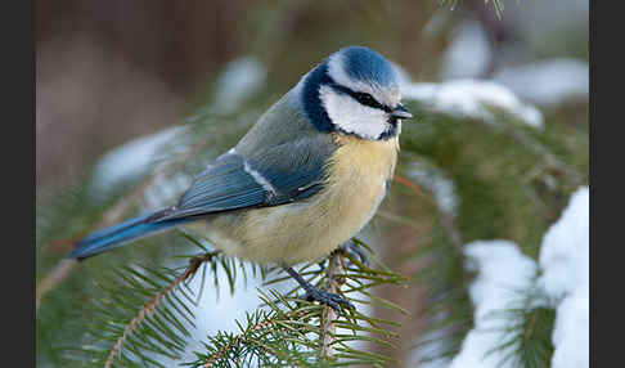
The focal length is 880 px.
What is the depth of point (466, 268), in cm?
25.8
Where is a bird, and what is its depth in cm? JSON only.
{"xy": [292, 173], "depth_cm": 26.0}
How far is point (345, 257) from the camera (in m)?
0.258
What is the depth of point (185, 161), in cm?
28.3
